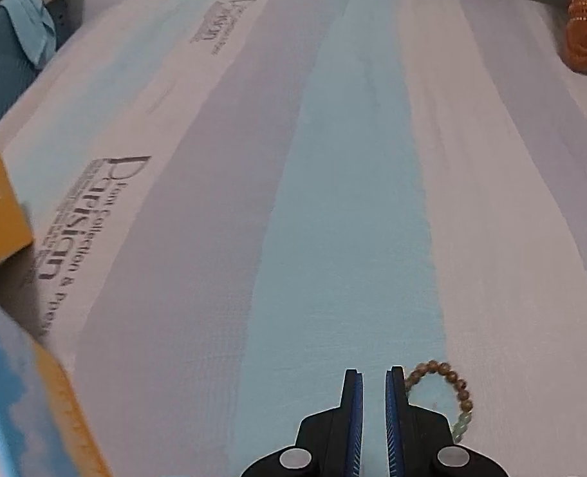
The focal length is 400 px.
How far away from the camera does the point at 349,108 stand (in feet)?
1.654

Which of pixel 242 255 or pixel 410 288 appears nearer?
pixel 410 288

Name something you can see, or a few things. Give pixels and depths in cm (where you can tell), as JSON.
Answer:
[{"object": "bed", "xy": [311, 157], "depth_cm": 43.6}, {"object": "bead bracelet", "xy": [443, 392]}]

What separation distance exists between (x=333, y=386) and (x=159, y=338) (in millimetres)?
144

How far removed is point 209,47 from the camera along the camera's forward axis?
708 millimetres

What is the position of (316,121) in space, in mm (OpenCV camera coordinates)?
(26, -148, 488)

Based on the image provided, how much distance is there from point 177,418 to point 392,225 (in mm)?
244

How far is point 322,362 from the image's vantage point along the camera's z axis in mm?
269

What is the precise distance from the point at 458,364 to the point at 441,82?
1.507 feet

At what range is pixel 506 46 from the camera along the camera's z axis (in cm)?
64.0

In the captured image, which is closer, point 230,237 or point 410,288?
point 410,288

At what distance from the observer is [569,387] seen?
0.225m

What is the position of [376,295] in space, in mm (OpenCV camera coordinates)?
(65, 44, 304)

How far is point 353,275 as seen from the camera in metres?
0.319

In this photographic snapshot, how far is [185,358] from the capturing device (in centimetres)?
28.3

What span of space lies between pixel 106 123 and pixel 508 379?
0.630 metres

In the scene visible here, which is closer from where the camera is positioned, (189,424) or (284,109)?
(189,424)

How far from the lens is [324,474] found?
6.9 cm
